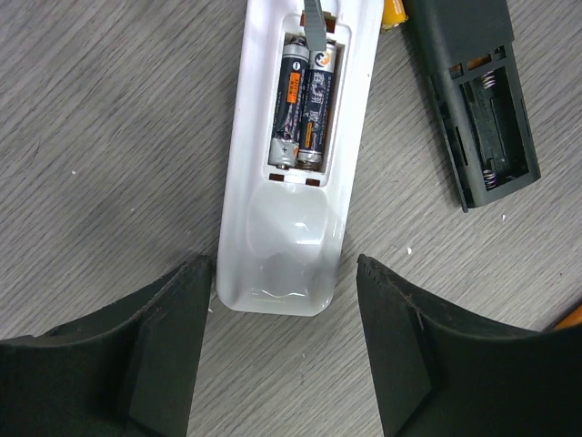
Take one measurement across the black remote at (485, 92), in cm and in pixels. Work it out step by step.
True span: about 3.8 cm
Edges: (434, 106), (520, 84)
Span in pixels = sqrt((520 - 434)^2 + (106 - 84)^2) = 89 px
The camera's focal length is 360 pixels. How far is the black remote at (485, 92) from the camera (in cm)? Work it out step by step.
Distance = focal length * true span / span in pixels = 360 * 3.8 / 89 = 15.4 cm
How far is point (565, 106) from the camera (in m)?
0.163
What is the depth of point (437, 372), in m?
0.071
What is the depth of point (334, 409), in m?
0.176
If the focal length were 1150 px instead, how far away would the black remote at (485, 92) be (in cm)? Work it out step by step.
Distance = focal length * true span / span in pixels = 1150 * 3.8 / 89 = 49.1 cm
